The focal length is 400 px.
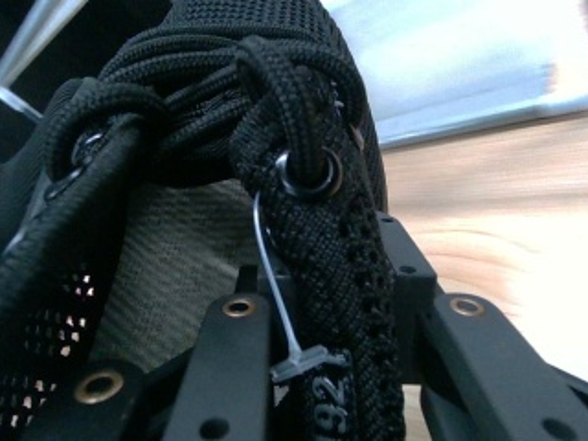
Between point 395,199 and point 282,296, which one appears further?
point 395,199

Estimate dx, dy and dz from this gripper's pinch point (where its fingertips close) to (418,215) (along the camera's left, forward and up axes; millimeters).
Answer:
(-60, 110, 9)

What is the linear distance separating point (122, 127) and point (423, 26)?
314 mm

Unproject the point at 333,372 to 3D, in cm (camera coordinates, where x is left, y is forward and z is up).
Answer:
(-0.7, 6.8, -2.6)

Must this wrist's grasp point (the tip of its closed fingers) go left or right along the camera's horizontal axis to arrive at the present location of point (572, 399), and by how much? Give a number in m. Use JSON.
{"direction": "right", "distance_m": 0.029}

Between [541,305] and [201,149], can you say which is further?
[541,305]

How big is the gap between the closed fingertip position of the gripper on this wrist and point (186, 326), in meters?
0.048

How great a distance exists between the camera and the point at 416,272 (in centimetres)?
7.8

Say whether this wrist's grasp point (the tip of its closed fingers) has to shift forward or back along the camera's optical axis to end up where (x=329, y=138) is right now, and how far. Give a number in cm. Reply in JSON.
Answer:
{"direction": "back", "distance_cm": 3.5}

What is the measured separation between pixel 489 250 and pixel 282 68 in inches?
6.02

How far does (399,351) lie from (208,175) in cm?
5.6

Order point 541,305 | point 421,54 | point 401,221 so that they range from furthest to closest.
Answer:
point 421,54, point 401,221, point 541,305

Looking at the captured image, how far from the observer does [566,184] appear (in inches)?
7.01

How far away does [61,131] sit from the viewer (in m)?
0.077

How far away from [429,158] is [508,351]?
0.193m

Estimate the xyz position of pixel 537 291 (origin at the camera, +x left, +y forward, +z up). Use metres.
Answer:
(-0.099, 0.162, -0.029)

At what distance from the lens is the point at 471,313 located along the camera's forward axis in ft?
0.242

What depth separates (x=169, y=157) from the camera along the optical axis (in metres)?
0.085

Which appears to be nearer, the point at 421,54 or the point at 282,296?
the point at 282,296

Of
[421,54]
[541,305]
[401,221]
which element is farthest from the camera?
[421,54]

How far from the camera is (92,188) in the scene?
70 millimetres

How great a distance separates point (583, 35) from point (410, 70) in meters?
0.111

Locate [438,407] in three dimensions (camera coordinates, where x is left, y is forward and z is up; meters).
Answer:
(-0.024, 0.067, -0.032)

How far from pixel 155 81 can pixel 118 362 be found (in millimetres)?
56

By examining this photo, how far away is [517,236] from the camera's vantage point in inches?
7.11

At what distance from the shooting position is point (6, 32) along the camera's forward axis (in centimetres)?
106.9

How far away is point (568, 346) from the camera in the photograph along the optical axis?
0.477ft
